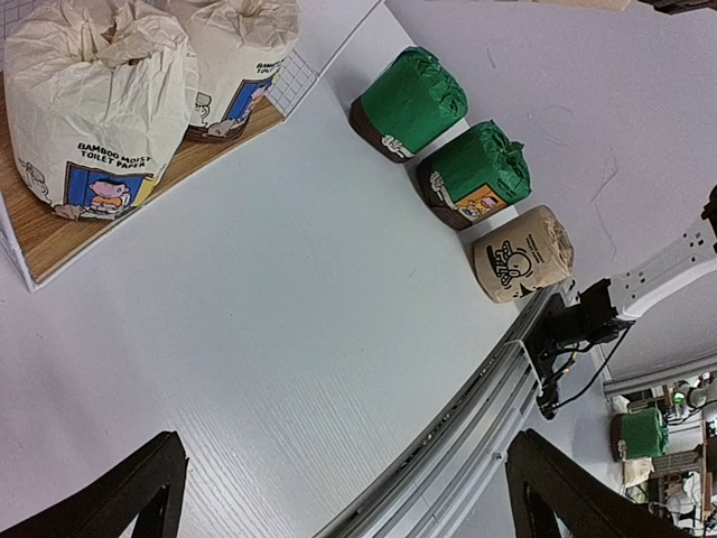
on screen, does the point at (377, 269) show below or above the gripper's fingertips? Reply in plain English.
In the shot, the point at (377, 269) is above the gripper's fingertips.
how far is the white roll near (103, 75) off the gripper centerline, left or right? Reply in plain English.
The left-right offset of the white roll near (103, 75) with respect to the end effector is 121 millimetres left.
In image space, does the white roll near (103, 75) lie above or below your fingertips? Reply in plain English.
In the image, the white roll near (103, 75) is above the fingertips.
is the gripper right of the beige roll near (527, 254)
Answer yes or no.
No.
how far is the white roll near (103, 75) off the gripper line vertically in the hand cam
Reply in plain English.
On the wrist cam picture, the white roll near (103, 75) is away from where the fingers aim, vertically, by 109 millimetres up.
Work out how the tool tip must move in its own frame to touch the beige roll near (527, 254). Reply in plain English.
Measured from the fingertips in the gripper frame, the beige roll near (527, 254) lies 229 millimetres right, 98 millimetres down and 355 millimetres forward.
